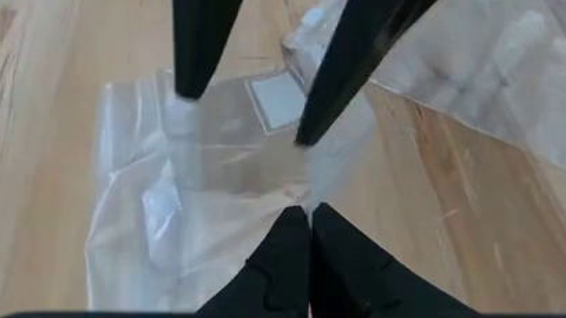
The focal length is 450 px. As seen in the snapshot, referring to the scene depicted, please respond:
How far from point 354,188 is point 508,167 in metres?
0.07

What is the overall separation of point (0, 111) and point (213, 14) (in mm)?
205

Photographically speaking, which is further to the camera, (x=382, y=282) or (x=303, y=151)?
(x=303, y=151)

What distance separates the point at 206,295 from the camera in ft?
0.64

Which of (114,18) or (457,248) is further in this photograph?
(114,18)

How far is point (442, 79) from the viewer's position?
25.4 centimetres

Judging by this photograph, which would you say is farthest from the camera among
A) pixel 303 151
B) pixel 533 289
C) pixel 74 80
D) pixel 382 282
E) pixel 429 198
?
pixel 74 80

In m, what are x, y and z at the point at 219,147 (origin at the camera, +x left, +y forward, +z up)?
(0.035, 0.241, 0.006)

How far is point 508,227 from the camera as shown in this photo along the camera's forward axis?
202mm

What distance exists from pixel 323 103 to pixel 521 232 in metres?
0.13

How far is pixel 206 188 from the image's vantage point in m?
0.23

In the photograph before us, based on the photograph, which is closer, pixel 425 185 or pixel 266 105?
pixel 425 185

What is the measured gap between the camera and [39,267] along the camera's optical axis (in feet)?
0.69

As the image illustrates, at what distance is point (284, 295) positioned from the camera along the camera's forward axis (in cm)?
6.4

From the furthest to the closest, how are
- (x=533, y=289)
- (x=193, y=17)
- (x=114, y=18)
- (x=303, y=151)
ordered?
1. (x=114, y=18)
2. (x=303, y=151)
3. (x=533, y=289)
4. (x=193, y=17)

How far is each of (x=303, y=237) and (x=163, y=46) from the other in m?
0.24

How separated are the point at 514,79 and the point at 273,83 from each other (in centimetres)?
13.3

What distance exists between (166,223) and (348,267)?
0.16 metres

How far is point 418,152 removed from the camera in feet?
0.75

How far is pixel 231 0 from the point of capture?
14.8 cm

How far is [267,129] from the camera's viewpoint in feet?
0.80

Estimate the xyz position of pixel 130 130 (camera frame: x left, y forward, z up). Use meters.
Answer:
(0.088, 0.253, 0.016)

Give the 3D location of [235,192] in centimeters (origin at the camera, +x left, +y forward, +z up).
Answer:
(2.4, 22.3, -1.7)
